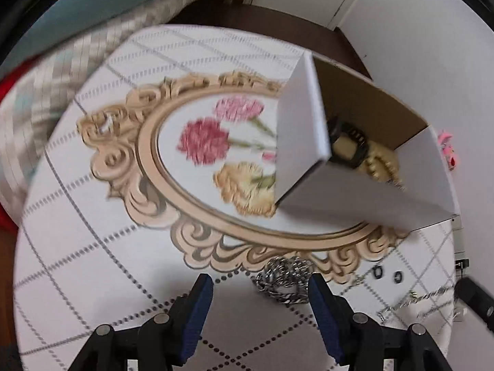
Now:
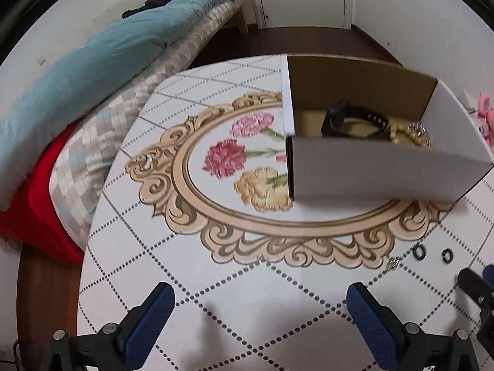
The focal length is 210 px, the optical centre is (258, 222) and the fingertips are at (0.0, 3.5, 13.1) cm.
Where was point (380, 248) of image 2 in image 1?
[348, 265]
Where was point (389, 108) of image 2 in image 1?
[374, 133]
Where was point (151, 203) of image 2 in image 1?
[107, 180]
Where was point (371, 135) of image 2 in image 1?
[354, 156]
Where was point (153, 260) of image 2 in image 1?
[108, 256]
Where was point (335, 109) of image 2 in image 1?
[337, 127]
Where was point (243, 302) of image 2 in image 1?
[220, 314]
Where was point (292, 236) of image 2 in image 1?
[273, 245]
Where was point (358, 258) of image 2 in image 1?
[329, 273]
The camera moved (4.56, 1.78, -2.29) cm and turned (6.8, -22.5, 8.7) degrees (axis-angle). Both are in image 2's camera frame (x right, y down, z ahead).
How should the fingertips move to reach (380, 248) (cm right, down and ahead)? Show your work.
Match in image 1: (348, 265)
Lens distortion: significant, but it mostly cancels in the depth
Corrected for the turn = (348, 265) rotated by (-6.8, 22.5, -8.7) degrees = (490, 284)
Disparity in x = 490 − 380 = 110 px
Pixels from centre = 490 − 258 = 232 px
Depth = (focal length × move right − pixels from centre × move ahead) / disparity = (210 × 4.56 − 232 × (-2.29)) / 110 = (957.6 − (-531.28)) / 110 = 1488.88 / 110 = 13.5 cm
Right of the camera ≈ 9.0 cm
Down from the camera ≈ 1.9 cm
Offset = (right, down, depth) − fingertips = (9.0, 1.9, 13.5) − (0.0, 3.5, 13.1) = (9.0, -1.6, 0.4) cm
Would closing now pinch that exact spot? no
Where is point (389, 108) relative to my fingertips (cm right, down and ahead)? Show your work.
Match in image 1: (374, 133)
Lens distortion: too large to triangulate
Estimated depth ≈ 17.7 cm
Right of the camera ≈ 14.7 cm
Down from the camera ≈ -12.9 cm
Offset = (right, down, depth) − fingertips = (14.7, -12.9, 17.7) − (0.0, 3.5, 13.1) = (14.7, -16.4, 4.6) cm
Would closing now pinch that exact spot? no
